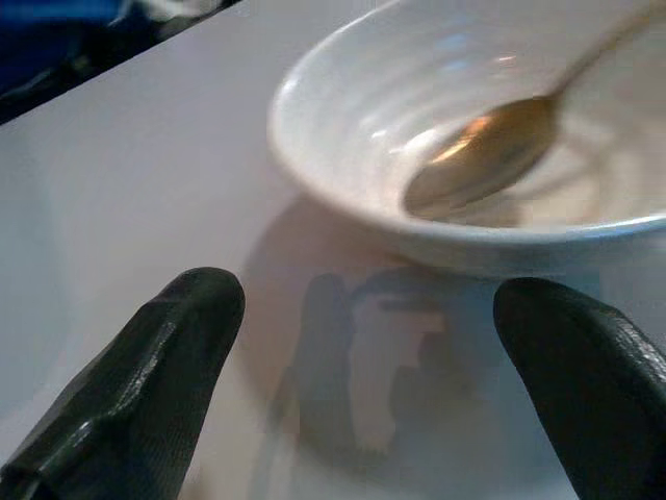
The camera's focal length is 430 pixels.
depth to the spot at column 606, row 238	98 millimeters
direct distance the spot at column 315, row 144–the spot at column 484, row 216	71 millimeters
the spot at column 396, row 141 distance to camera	189 millimeters
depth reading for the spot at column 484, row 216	166 millimeters
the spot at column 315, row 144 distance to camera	160 millimeters
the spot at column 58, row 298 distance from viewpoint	211 millimeters
